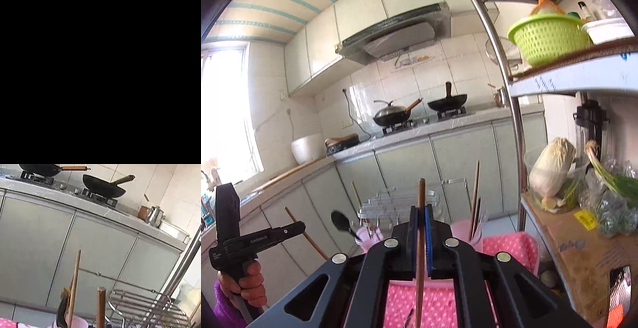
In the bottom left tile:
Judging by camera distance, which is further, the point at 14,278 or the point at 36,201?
the point at 14,278

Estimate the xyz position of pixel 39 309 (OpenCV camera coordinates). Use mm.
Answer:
(-433, 429, 1164)

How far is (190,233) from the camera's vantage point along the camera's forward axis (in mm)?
1201

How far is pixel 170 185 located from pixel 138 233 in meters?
0.83

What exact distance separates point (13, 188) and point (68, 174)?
0.66 m

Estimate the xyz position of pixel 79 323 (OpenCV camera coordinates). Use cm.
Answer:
(-3.5, 12.6, 28.0)

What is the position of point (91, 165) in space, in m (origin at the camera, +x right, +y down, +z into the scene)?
(-0.077, -0.679, 1.423)

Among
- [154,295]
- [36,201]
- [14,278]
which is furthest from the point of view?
[154,295]

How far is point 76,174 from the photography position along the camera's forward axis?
4.665 feet

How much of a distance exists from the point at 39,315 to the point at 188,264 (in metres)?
0.97

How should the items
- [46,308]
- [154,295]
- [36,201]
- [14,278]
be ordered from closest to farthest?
[36,201], [14,278], [46,308], [154,295]

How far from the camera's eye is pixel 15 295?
41.47 inches

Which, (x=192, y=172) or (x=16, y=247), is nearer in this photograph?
(x=16, y=247)

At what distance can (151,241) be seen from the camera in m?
1.13

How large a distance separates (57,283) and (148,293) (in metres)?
0.66

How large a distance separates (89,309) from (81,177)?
1043mm

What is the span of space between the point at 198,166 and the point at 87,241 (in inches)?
44.58

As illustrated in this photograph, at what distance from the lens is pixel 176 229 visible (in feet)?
3.92

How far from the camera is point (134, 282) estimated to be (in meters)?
1.22

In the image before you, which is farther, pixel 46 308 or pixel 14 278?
pixel 46 308

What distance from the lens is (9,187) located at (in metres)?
0.82

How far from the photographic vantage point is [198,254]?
1074 millimetres

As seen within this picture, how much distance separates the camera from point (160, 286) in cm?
128.5
